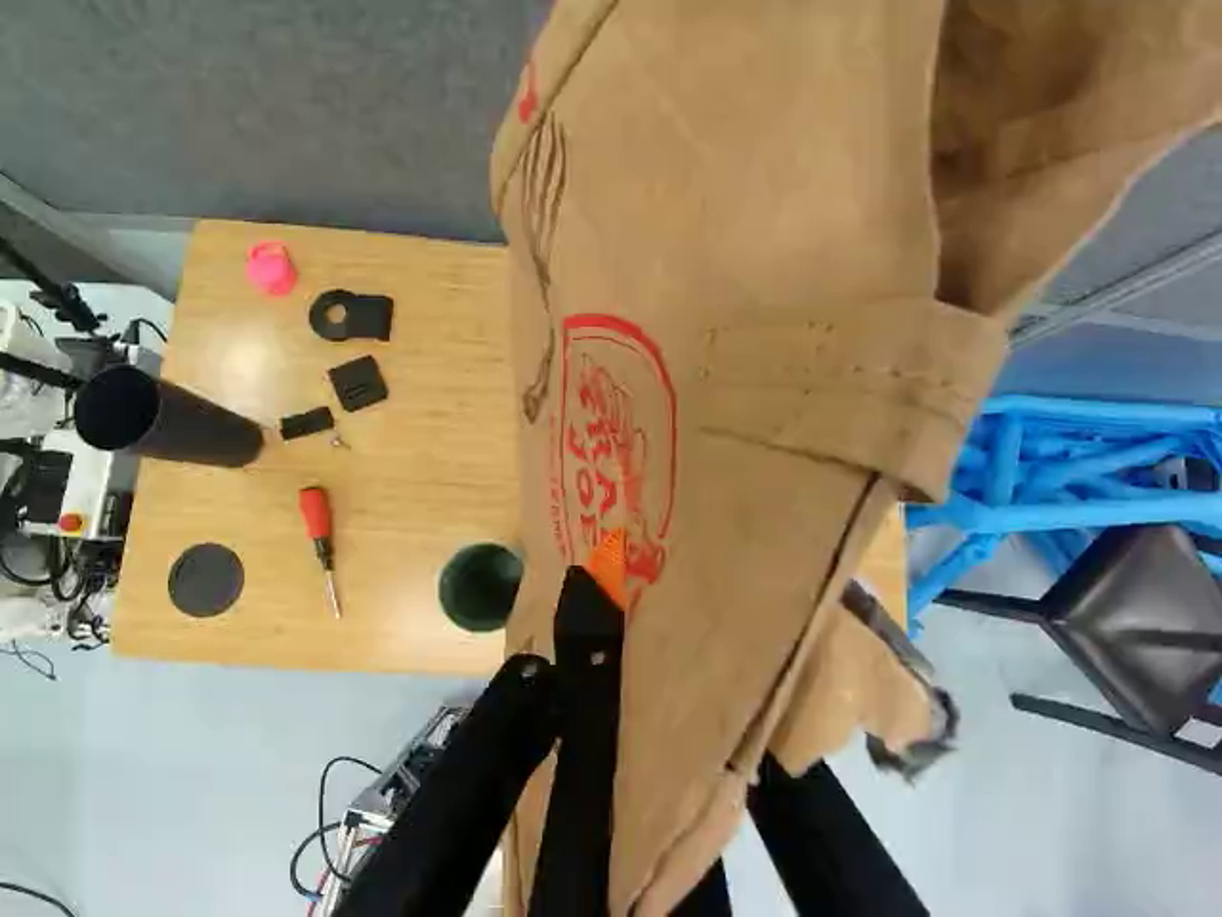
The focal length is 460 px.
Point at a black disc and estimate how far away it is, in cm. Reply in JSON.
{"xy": [205, 577], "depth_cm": 58.3}
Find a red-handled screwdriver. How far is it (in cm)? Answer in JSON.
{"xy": [316, 507], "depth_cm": 58.3}
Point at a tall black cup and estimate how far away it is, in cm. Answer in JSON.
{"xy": [134, 411], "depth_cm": 49.5}
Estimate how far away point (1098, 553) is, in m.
1.009
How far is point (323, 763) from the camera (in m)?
1.198
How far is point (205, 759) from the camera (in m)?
1.179
